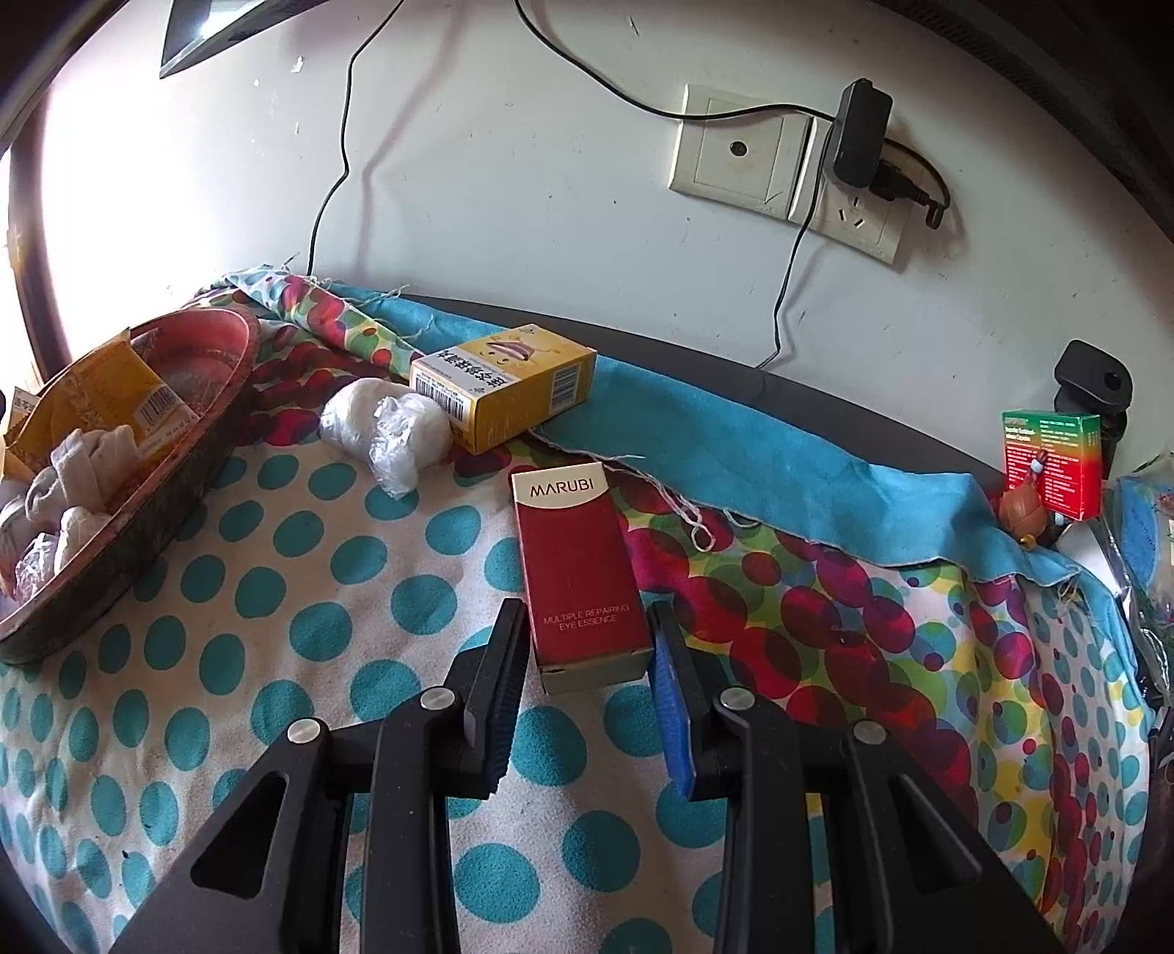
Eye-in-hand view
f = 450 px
<question>Seen from the camera, does the yellow box @ (507, 382) appear closer or farther than the red box @ (588, 627)? Answer in JSON.</question>
<answer>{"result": "farther"}</answer>
<question>The yellow box @ (507, 382) is the goal: which vertical direction on screen gets the red box @ (588, 627) there? Answer in JSON.</question>
<answer>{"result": "up"}</answer>
<question>Is the red box @ (588, 627) narrow enough to fit between fingers with a 4 cm opening? Answer in JSON.</question>
<answer>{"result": true}</answer>
